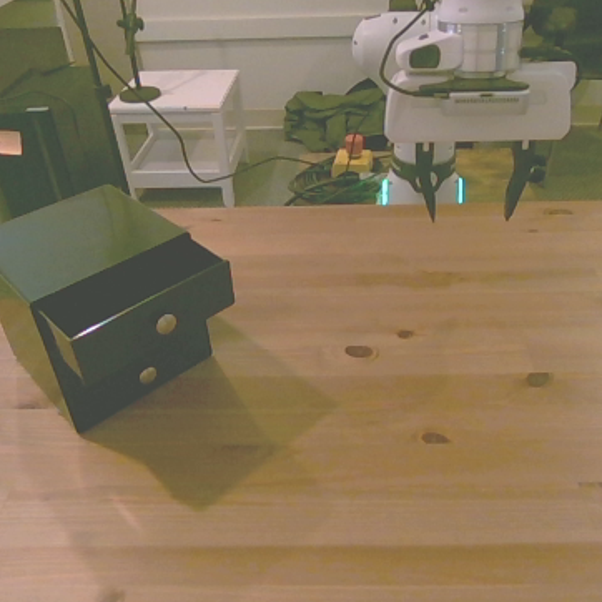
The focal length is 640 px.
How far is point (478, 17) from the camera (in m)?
0.62
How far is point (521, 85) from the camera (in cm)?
66.9
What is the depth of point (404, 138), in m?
0.70
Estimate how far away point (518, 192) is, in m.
0.73
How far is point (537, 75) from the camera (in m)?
0.66
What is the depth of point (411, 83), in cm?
66.9
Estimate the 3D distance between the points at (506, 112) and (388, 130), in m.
0.13
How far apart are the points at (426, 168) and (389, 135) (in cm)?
5.9
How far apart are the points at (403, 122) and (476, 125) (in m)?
0.08
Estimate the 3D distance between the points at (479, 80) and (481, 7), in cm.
7.2
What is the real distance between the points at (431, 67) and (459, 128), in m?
0.08
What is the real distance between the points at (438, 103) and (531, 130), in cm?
10.4
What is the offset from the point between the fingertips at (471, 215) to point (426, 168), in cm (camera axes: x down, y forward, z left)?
-5.0, -3.3, 5.8
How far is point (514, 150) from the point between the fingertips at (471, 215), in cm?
9.2
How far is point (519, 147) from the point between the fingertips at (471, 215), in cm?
9.8
